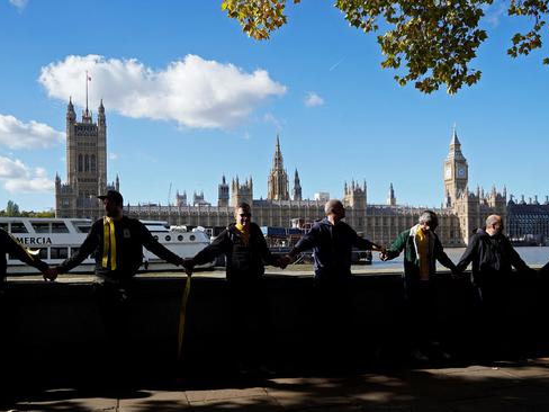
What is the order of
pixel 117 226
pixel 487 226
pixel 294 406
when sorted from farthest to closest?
pixel 487 226 > pixel 117 226 > pixel 294 406

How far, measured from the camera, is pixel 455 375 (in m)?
4.40

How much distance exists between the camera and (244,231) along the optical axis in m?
4.51

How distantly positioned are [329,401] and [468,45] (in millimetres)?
6640

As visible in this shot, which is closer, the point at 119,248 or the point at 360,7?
the point at 119,248

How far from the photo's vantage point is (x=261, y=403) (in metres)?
3.63

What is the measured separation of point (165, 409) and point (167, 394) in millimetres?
336

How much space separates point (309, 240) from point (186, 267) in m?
1.15

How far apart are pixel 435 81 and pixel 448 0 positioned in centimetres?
134

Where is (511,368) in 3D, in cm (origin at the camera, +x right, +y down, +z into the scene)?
(212, 146, 462)

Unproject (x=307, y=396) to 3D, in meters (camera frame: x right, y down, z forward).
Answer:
(0.25, 1.43, 3.80)

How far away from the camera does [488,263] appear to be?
5165mm

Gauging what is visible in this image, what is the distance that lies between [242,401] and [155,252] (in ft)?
4.69

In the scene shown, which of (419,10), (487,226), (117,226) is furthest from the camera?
(419,10)

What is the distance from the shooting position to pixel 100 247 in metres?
4.18

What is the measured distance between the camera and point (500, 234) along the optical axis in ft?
17.2

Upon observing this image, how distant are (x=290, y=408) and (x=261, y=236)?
1523 millimetres

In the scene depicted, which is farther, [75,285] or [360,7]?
[360,7]

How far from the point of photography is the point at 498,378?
169 inches

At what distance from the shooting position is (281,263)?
15.6 ft

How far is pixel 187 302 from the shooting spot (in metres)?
4.61

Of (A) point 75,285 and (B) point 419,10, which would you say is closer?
(A) point 75,285

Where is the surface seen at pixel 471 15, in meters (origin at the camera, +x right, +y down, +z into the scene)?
(3.05, -2.95, 7.96)
